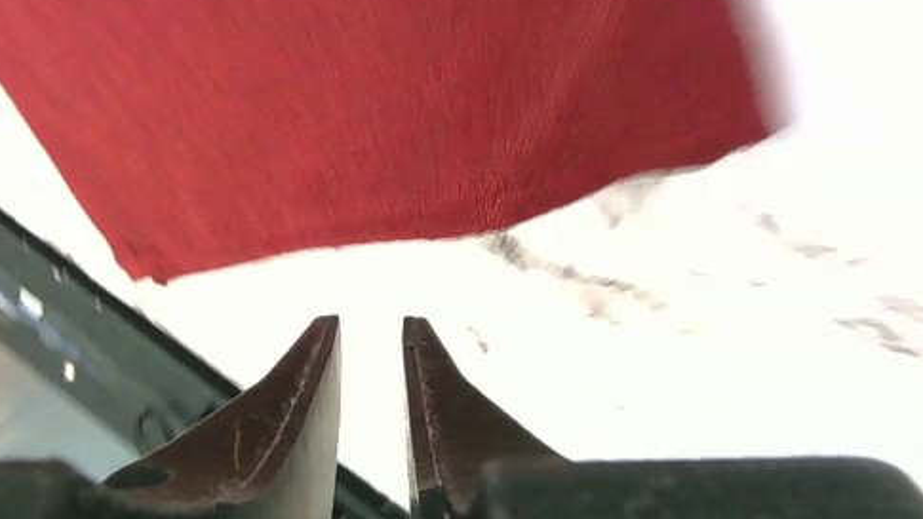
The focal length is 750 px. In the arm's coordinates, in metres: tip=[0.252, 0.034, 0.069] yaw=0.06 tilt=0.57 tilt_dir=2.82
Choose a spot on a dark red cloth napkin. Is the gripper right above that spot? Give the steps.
Dark red cloth napkin: at (288, 12)
Spot straight below the gripper: (491, 190)
Error right in the image ≈ -0.059 m
Error up in the image ≈ 0.036 m
Image right, in the arm's axes = (cos(yaw), sin(yaw)) = (cos(0.06), sin(0.06)) = (0.998, 0.060)
Image up, in the arm's axes = (-sin(yaw), cos(yaw)) = (-0.060, 0.998)
Move = error right × image right + error up × image up = -0.059 × (0.998, 0.060) + 0.036 × (-0.060, 0.998) = (-0.061, 0.032) m
New position = tip + move = (0.252, 0.034) + (-0.061, 0.032) = (0.191, 0.066) m
Length of the move = √((-0.061)² + 0.032²) = 0.069 m
Lined up (within 0.02 m)? 0.069 ≥ 0.02, so no
